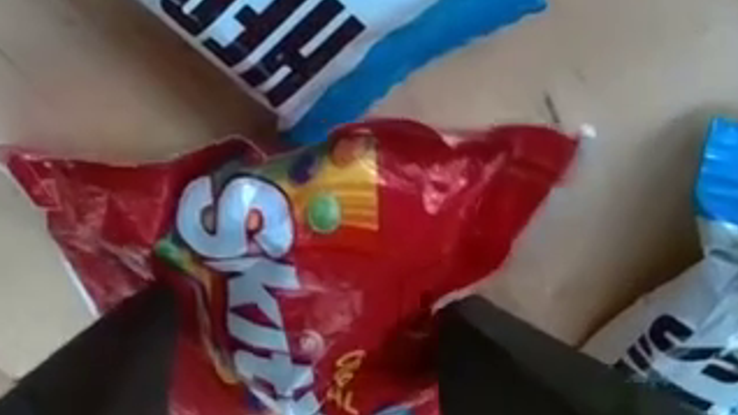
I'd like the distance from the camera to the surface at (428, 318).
~9.8 cm.
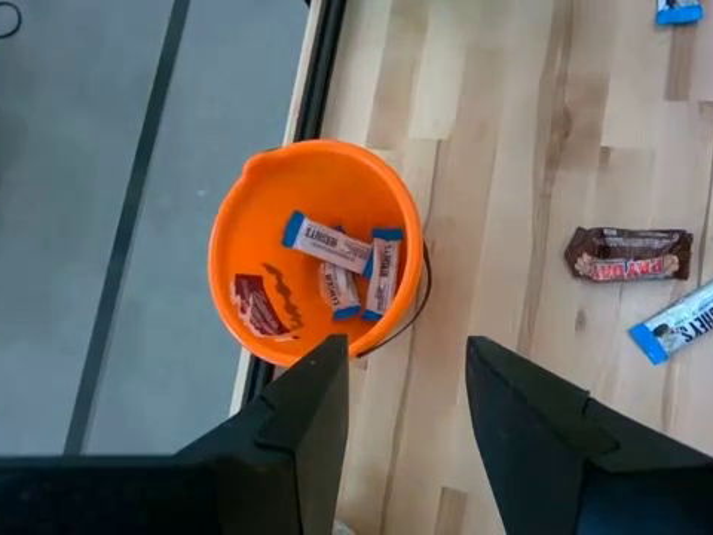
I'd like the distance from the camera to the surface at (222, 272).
~37.9 cm.
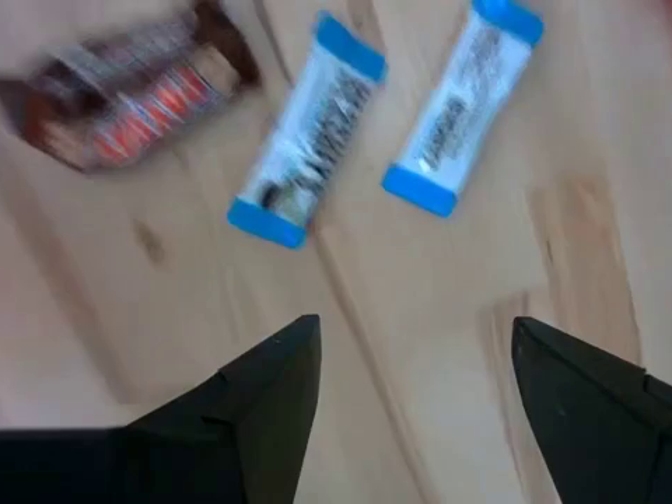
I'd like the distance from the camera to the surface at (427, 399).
~23.2 cm.
